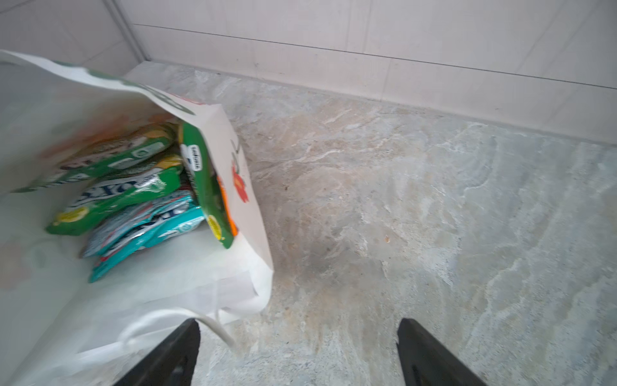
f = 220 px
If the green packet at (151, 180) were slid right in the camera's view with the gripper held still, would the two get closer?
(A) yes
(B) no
A
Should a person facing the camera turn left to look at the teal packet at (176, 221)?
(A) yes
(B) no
B
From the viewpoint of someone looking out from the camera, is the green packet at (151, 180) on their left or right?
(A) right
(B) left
B
